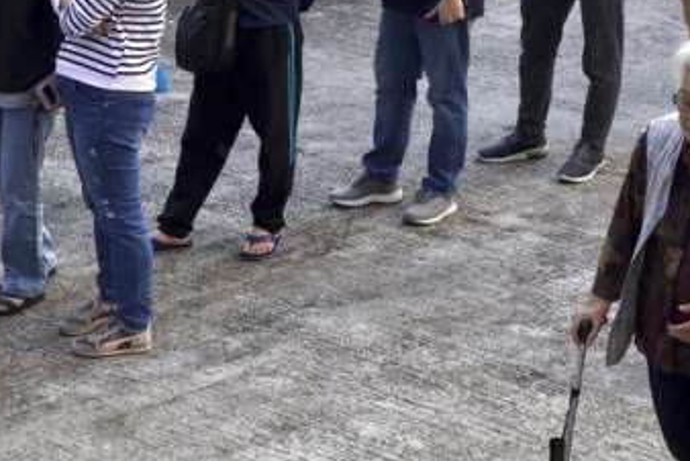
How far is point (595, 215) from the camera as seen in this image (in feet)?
29.5

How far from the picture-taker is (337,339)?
25.5ft

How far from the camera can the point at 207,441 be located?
696cm

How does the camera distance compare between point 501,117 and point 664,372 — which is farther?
point 501,117

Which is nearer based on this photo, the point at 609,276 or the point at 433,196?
the point at 609,276

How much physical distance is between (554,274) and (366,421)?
4.95ft

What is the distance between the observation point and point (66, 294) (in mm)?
8238

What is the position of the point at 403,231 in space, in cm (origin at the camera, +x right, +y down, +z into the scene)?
(22, 0, 887)

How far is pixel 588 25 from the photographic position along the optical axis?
9424 millimetres

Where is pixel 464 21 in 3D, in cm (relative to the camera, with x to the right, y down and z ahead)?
(45, -80, 890)

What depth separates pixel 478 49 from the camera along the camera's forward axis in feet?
37.6

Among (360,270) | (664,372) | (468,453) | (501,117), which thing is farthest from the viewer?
(501,117)

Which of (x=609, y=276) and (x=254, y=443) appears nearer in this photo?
(x=609, y=276)

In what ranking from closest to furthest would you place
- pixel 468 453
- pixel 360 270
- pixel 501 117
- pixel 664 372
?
pixel 664 372 → pixel 468 453 → pixel 360 270 → pixel 501 117

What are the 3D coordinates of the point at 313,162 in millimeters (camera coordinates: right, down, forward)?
(-130, -283, 9710)

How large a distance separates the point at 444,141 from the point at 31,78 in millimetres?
1837

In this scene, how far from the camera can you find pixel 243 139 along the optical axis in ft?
32.8

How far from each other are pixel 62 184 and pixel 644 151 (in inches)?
164

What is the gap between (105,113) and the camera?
752cm

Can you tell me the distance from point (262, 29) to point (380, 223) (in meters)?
0.99

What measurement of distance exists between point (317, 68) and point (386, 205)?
2.07 m

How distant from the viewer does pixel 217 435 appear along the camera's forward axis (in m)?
7.00

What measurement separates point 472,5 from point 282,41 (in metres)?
0.85
